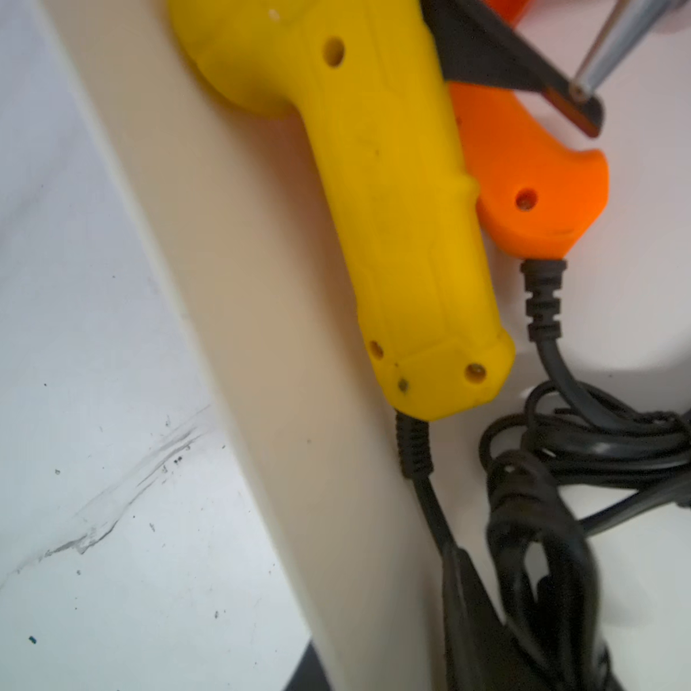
Prompt: I'm trying to aim at the yellow gun at x=385, y=209 — tell me the sideways and up/down shift. (Unit: cm) Format: JSON Count right and up as positive.
Response: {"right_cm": -0.2, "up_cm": 7.6}

Prompt: How far ahead of your fingertips is the yellow gun at x=385, y=209, counting only the way the gripper faces, in cm? Format: JSON
Response: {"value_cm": 1.8}

